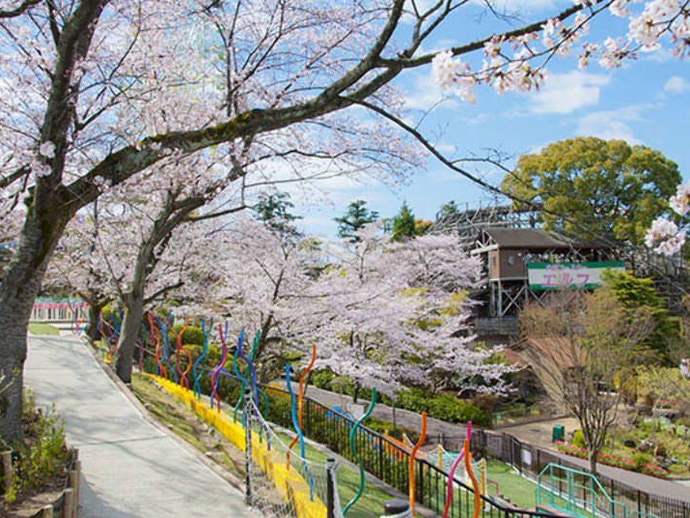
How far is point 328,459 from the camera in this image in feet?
13.4

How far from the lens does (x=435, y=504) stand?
9.16 metres

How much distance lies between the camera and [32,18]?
7.55m

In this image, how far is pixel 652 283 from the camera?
29.9 m

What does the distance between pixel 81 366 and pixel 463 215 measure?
128 feet

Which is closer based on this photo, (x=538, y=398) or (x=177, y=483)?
(x=177, y=483)

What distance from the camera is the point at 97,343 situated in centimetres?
1802

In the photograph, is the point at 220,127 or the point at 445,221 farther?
the point at 445,221

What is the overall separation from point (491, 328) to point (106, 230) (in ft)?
77.2

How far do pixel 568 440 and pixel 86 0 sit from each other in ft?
69.4

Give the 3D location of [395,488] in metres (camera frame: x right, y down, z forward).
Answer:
(0.76, 3.46, 8.31)

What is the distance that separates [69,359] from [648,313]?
2062 centimetres

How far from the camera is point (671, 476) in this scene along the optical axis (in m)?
16.8

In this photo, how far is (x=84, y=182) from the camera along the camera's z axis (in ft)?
17.6

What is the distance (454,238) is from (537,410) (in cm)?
1097

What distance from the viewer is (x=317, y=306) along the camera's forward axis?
1366cm

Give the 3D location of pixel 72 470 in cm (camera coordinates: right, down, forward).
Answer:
(-253, 196, 514)

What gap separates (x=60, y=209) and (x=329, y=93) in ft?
9.38

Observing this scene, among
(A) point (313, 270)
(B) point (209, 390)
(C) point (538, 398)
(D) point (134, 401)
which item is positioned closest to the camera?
(D) point (134, 401)

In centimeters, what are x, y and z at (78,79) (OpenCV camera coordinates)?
(-340, -228, 705)

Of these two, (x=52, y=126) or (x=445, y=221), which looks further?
(x=445, y=221)

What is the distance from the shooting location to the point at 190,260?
52.6 ft

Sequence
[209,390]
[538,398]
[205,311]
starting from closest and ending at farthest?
[209,390] < [205,311] < [538,398]
